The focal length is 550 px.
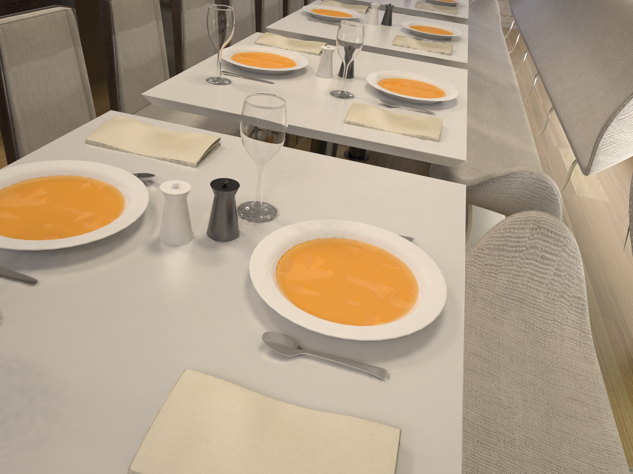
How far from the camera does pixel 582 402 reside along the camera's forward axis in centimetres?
118

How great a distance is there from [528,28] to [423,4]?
3.11 ft

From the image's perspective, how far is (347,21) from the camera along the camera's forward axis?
171 cm

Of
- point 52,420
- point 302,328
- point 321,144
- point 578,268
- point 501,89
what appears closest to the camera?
point 52,420

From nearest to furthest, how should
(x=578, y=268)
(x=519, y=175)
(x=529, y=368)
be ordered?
(x=529, y=368)
(x=578, y=268)
(x=519, y=175)

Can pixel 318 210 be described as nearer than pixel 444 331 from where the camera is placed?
No

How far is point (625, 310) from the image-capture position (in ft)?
7.37

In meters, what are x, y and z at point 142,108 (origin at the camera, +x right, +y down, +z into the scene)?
(-0.73, -0.45, 2.30)

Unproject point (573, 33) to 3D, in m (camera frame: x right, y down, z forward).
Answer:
(1.47, -1.03, 3.14)

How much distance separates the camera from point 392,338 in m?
0.76

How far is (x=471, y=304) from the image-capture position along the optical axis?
4.31ft

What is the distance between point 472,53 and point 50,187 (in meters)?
3.42

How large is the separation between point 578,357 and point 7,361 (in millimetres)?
1185

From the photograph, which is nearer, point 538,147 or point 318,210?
point 318,210

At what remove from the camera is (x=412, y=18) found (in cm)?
324

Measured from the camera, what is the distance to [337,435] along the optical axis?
63 centimetres

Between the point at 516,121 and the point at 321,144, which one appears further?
the point at 516,121

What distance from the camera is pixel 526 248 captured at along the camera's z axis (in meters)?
1.37

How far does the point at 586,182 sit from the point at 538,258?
7.51 feet

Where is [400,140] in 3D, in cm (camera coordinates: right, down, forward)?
(23, -20, 151)

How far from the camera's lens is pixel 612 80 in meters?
2.27

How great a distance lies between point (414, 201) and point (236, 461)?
2.43 feet

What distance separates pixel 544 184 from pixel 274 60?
1.03m
